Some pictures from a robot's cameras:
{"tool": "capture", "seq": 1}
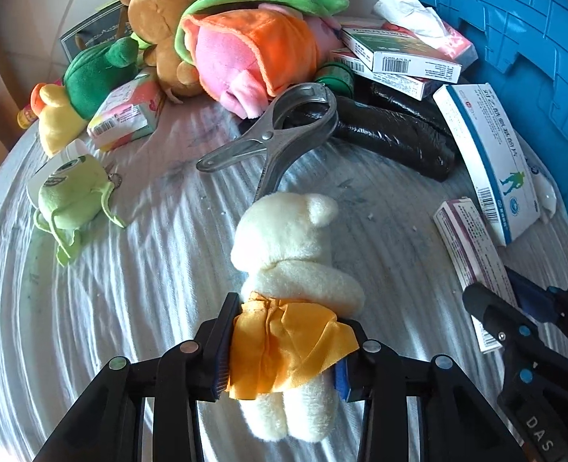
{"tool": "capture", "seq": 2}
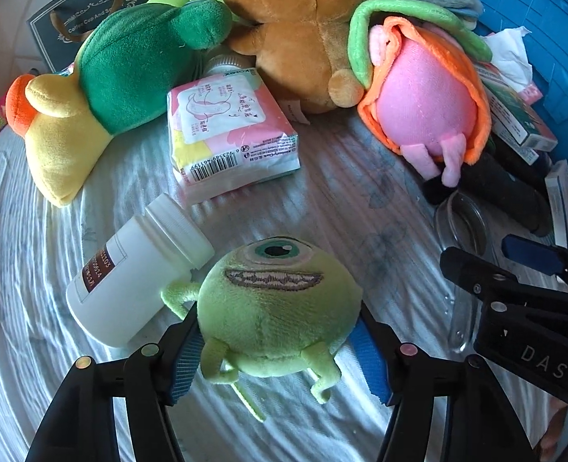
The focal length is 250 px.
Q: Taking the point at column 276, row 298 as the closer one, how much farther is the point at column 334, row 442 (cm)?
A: Roughly 2.3 cm farther from the camera.
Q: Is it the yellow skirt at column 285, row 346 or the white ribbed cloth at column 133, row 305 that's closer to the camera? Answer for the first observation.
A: It looks like the yellow skirt is nearer.
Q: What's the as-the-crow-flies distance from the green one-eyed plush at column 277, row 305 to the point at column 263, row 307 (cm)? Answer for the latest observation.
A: It comes to 0.5 cm.
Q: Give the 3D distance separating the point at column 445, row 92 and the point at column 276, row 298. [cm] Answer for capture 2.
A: I get 16.1 cm.
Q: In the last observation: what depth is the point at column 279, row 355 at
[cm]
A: That's 8.0 cm.
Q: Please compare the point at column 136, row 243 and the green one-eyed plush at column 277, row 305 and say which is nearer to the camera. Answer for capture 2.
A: That's the green one-eyed plush at column 277, row 305.
